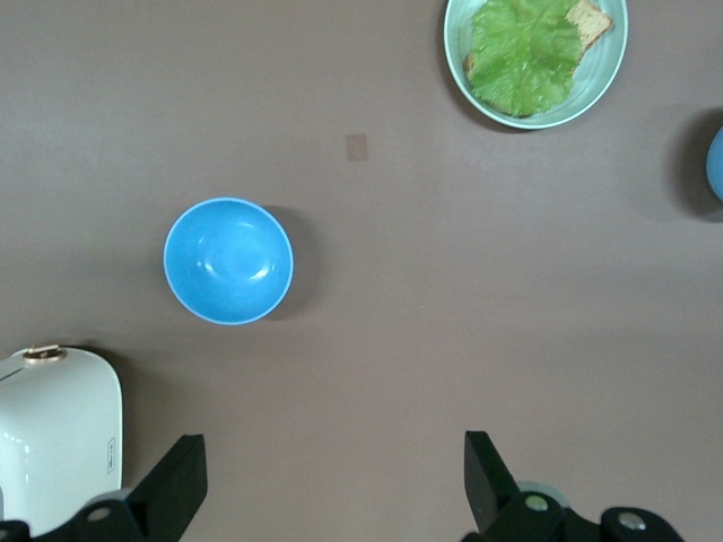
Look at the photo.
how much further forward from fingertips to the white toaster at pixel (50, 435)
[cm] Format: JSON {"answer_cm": 22.9}
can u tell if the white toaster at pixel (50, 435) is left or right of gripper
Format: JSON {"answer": "left"}
